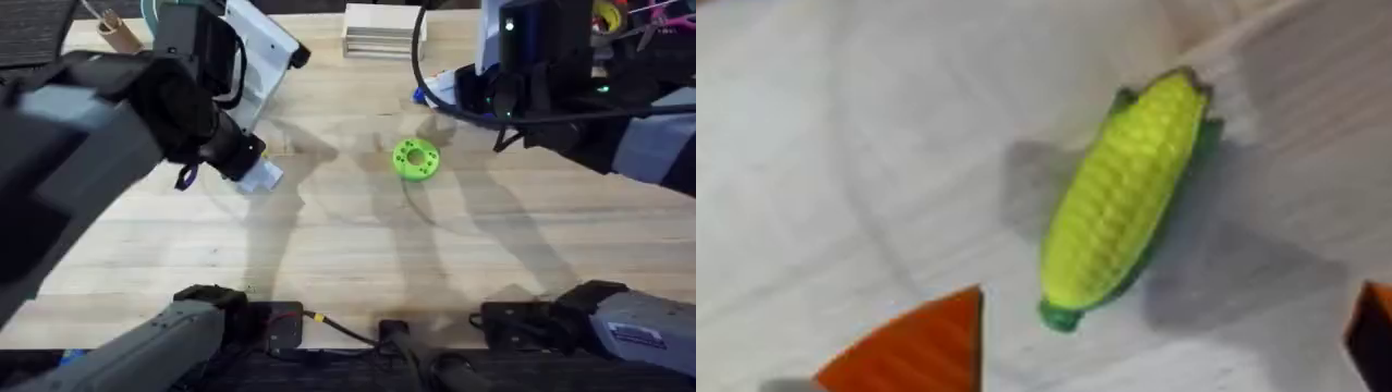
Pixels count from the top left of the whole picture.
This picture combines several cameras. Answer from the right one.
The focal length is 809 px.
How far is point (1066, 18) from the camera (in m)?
0.27
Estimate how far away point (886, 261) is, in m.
0.33
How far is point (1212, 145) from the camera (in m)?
0.26
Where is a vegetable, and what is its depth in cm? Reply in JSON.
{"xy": [1123, 196], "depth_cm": 25.1}
